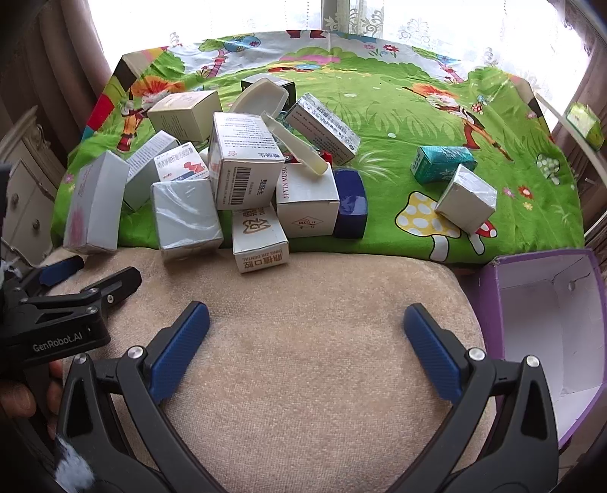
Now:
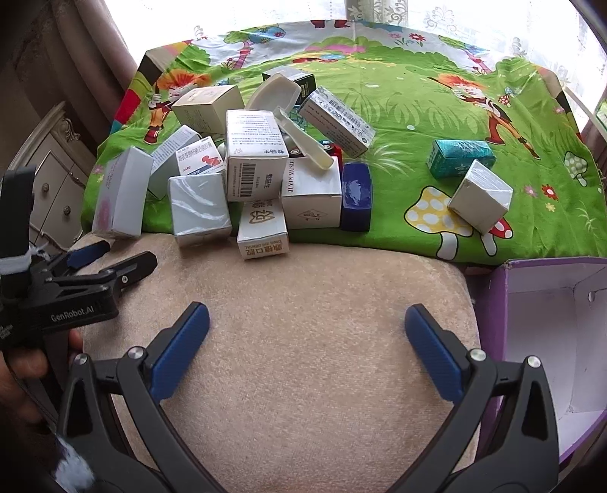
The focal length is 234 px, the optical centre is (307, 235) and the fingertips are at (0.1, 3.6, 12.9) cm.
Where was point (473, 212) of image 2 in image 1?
[461, 214]
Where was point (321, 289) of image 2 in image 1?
[332, 297]
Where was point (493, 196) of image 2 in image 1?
[481, 198]
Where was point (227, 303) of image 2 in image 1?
[232, 323]
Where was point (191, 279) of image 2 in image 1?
[185, 300]
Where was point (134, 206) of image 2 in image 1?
[110, 217]
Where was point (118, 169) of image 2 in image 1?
[92, 176]
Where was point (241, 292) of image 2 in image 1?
[245, 310]
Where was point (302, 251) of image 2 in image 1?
[301, 259]
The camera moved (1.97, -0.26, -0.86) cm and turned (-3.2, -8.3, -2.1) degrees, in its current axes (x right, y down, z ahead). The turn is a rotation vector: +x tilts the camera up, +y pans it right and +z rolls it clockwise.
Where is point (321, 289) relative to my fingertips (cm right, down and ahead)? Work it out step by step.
Match in image 1: (332, 297)
Lens distortion: small
Without the rotation = (332, 297) rotated by (3.2, 8.3, 2.1) degrees = (364, 286)
Shift in x = 364 - 321 = 43 px
Pixels from centre = 364 - 307 = 57 px
Depth = (focal length · move right - pixels from centre · move ahead) / shift = (234 · 1.97 - 57 · (-0.86)) / 43 = (460.98 - (-49.02)) / 43 = 510 / 43 = 11.9 cm
Right of the camera = (x - centre x) · depth / focal length = (321 - 307) · 11.9 / 234 = 0.7 cm
Down from the camera = (y - centre y) · depth / focal length = (289 - 235) · 11.9 / 234 = 2.7 cm
Offset = (right, down, depth) - fingertips = (0.7, 2.7, 11.9) - (0.1, 3.6, 12.9) = (0.6, -0.9, -1.0) cm
Between the fingers? maybe
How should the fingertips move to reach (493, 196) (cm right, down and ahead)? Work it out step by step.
Match in image 1: (481, 198)
Lens distortion: noticeable, but triangulation still works here
Without the rotation = (481, 198) rotated by (3.2, 8.3, 2.1) degrees = (545, 187)
Shift in x = 545 - 493 = 52 px
Pixels from centre = 545 - 307 = 238 px
Depth = (focal length · move right - pixels from centre · move ahead) / shift = (234 · 1.97 - 238 · (-0.86)) / 52 = (460.98 - (-204.68)) / 52 = 665.66 / 52 = 12.8 cm
Right of the camera ≈ 13.5 cm
Down from the camera ≈ -2.8 cm
Offset = (right, down, depth) - fingertips = (13.5, -2.8, 12.8) - (0.1, 3.6, 12.9) = (13.4, -6.4, -0.1) cm
Between the fingers? no
